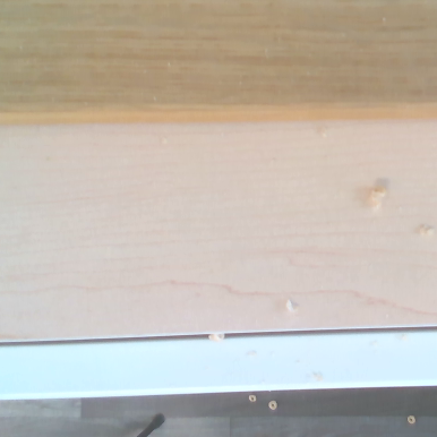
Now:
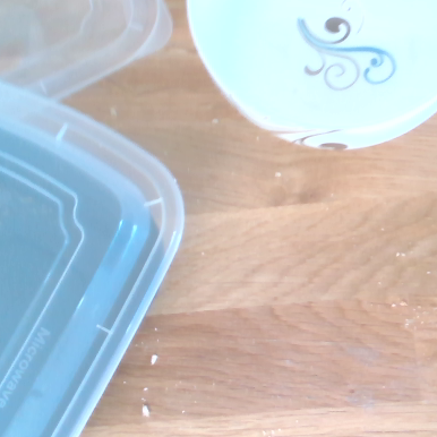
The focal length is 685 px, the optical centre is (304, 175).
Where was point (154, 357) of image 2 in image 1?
out of view
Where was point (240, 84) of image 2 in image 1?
out of view
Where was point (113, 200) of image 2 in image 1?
out of view
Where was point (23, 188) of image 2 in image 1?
out of view
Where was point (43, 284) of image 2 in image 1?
out of view
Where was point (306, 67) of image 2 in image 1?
out of view
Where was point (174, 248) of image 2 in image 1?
out of view
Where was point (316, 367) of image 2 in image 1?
out of view
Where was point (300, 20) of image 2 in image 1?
out of view
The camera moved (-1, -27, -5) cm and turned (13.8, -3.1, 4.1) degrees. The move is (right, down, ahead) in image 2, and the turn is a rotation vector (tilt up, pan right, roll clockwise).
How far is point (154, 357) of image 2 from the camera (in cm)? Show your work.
Match in image 1: out of view, so can't triangulate
Depth ≈ 33.1 cm
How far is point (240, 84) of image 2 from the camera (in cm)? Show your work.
Match in image 1: out of view, so can't triangulate
Depth ≈ 30.9 cm
